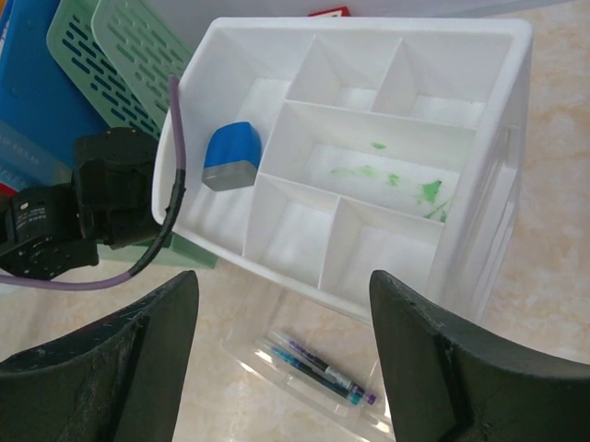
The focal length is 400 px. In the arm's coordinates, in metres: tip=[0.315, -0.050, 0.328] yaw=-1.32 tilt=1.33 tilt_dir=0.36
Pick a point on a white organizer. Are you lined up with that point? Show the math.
White organizer: at (382, 100)
Spot straight below the gripper: (417, 360)
Gap right in the image ≈ 0.034 m, after correcting for the viewing angle (in raw pixels, the point is left of the landing spot)
Gap up in the image ≈ 0.128 m
Image right, in the arm's axes = (cos(yaw), sin(yaw)) = (cos(-1.32), sin(-1.32)) = (0.248, -0.969)
Image up, in the arm's axes = (-sin(yaw), cos(yaw)) = (0.969, 0.248)
Move = gap right · image right + gap up · image up = 0.034 · (0.248, -0.969) + 0.128 · (0.969, 0.248) = (0.132, -0.001) m
Target = tip + move = (0.315, -0.050) + (0.132, -0.001) = (0.447, -0.051) m
Distance to move = √(0.132² + (-0.001)²) = 0.132 m
Lined up (within 0.02 m)? 0.132 ≥ 0.02, so no
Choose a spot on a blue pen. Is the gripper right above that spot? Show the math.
Blue pen: at (289, 359)
Spot straight below the gripper: (417, 360)
Gap right in the image ≈ -0.145 m
Gap up in the image ≈ 0.008 m
Image right, in the arm's axes = (cos(yaw), sin(yaw)) = (cos(-1.32), sin(-1.32)) = (0.248, -0.969)
Image up, in the arm's axes = (-sin(yaw), cos(yaw)) = (0.969, 0.248)
Move = gap right · image right + gap up · image up = -0.145 · (0.248, -0.969) + 0.008 · (0.969, 0.248) = (-0.028, 0.142) m
Target = tip + move = (0.315, -0.050) + (-0.028, 0.142) = (0.287, 0.092) m
Distance to move = √((-0.028)² + 0.142²) = 0.145 m
Lined up (within 0.02 m)? 0.145 ≥ 0.02, so no
